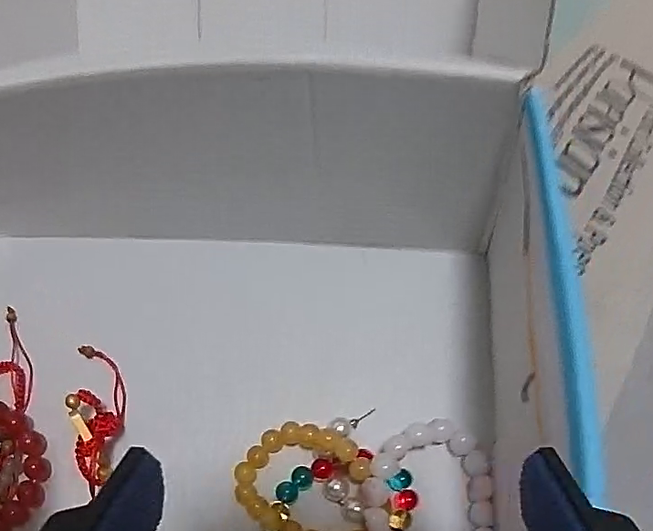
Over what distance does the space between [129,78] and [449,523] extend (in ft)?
0.817

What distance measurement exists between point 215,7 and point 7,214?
23.9 cm

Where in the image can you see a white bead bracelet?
(447, 509)

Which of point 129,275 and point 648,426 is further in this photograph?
point 129,275

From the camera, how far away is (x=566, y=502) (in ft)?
0.284

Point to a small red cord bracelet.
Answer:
(91, 440)

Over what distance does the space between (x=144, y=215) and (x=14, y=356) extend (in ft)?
0.377

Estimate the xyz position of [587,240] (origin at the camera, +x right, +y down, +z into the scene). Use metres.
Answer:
(0.157, -0.017, 0.314)

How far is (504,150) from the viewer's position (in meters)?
0.249

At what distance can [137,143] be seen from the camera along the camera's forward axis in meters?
0.271

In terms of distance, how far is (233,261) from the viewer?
1.048ft

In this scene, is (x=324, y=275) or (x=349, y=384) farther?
(x=324, y=275)

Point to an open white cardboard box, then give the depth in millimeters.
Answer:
(224, 157), 275 millimeters

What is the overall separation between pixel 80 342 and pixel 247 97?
0.539 feet

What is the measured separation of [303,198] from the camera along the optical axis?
293 millimetres

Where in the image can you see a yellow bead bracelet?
(301, 479)

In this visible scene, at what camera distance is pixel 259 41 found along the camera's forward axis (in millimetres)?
441

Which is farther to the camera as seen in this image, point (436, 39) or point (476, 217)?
point (436, 39)

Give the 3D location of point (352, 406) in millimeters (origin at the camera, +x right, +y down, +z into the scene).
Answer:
(13, 68, 265)

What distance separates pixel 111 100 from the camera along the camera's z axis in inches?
9.80

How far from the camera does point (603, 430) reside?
0.805 feet
